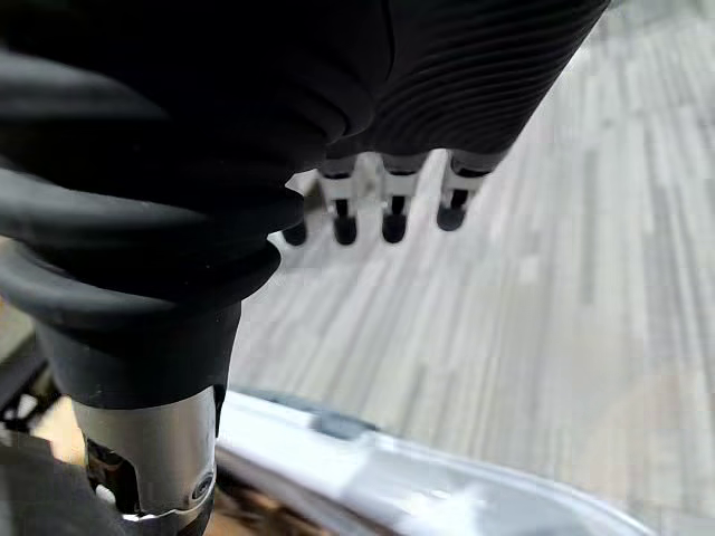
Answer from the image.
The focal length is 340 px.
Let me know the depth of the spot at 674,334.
51.9 centimeters

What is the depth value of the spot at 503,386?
61.5 centimeters

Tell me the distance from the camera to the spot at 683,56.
92.7 centimeters

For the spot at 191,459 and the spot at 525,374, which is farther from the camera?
The spot at 525,374

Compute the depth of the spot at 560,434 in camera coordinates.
51.6 centimeters

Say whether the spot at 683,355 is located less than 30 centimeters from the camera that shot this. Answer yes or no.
No

